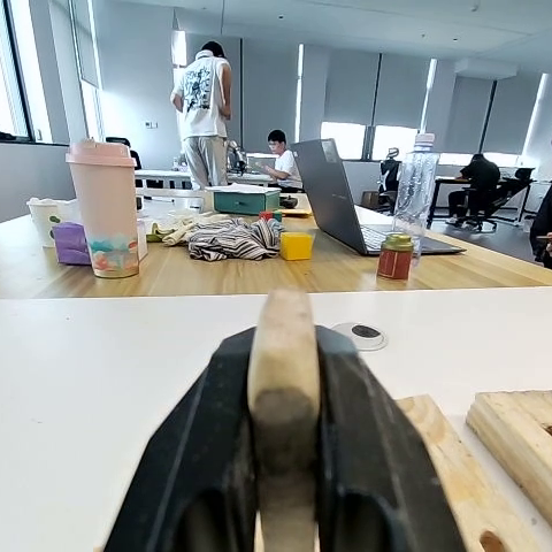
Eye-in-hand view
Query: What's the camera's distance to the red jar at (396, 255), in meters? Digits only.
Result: 0.459
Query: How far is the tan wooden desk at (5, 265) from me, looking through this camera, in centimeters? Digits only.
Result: 44.5
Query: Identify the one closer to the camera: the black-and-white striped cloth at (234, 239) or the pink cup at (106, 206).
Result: pink cup
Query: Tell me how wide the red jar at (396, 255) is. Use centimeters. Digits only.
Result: 4.2
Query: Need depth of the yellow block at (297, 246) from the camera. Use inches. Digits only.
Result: 21.0
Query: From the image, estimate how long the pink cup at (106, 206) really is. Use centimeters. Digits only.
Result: 15.0
